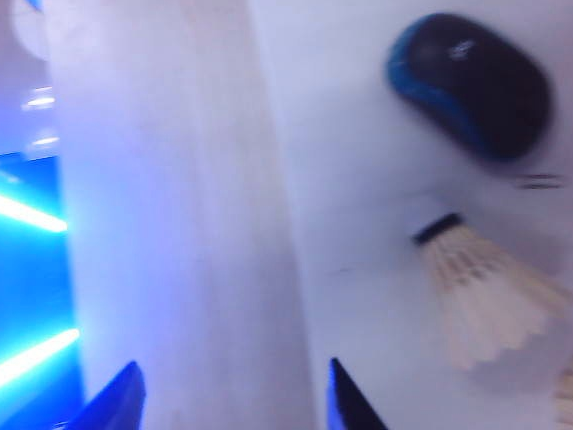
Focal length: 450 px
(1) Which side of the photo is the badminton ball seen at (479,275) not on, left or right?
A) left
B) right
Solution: A) left
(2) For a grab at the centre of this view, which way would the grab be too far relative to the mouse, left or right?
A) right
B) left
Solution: B) left
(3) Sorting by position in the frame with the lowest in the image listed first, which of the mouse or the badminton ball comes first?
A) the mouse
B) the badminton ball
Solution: B) the badminton ball
